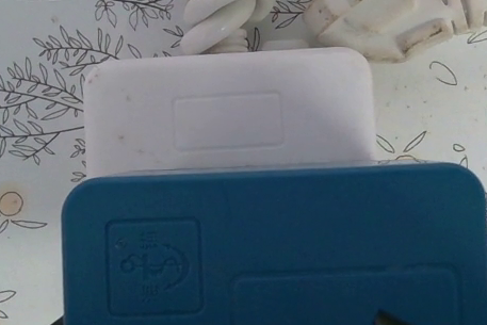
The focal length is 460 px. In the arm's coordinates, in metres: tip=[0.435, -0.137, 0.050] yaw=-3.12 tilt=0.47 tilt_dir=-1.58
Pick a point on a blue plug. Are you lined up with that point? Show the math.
Blue plug: pixel (270, 283)
Going straight down, the gripper lands at: (282, 308)
Gap right in the image ≈ -0.002 m
Gap up in the image ≈ 0.014 m
Image right, in the arm's axes = (cos(yaw), sin(yaw)) = (cos(-3.12), sin(-3.12)) = (-1.000, -0.022)
Image up, in the arm's axes = (-sin(yaw), cos(yaw)) = (0.022, -1.000)
Move = gap right × image right + gap up × image up = -0.002 × (-1.000, -0.022) + 0.014 × (0.022, -1.000) = (0.002, -0.014) m
New position = tip + move = (0.435, -0.137) + (0.002, -0.014) = (0.437, -0.151) m
Length of the move = √(0.002² + (-0.014)²) = 0.014 m
Lined up (within 0.02 m)? 0.014 < 0.02, so yes
